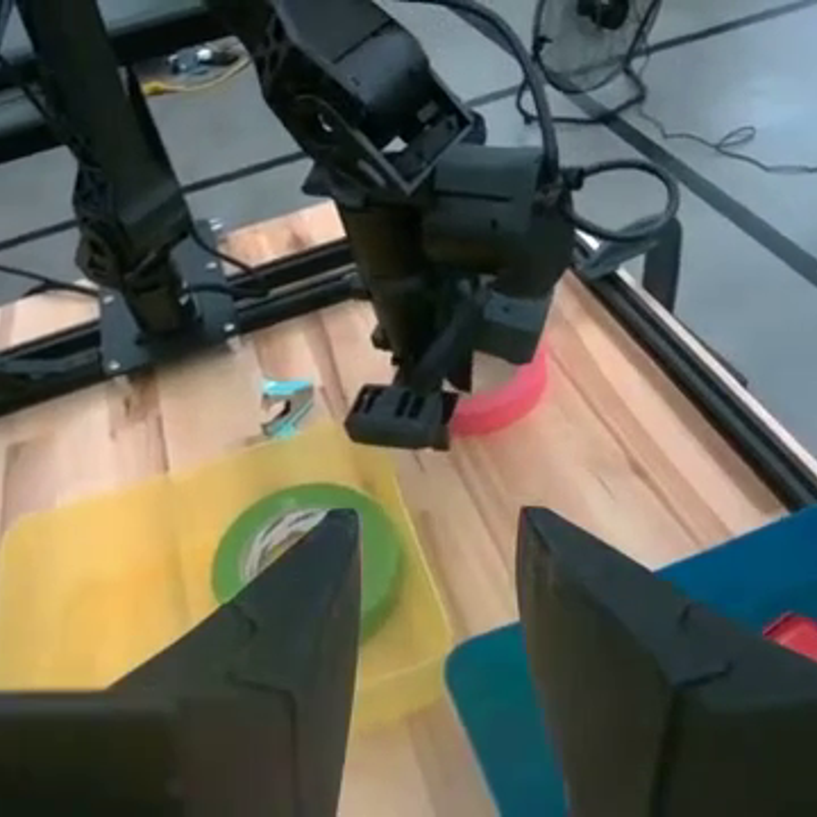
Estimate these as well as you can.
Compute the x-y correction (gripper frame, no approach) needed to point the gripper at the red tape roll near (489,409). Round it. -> Right: 0.07 m and down: 0.13 m.
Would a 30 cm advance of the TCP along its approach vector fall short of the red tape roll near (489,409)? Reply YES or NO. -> YES.
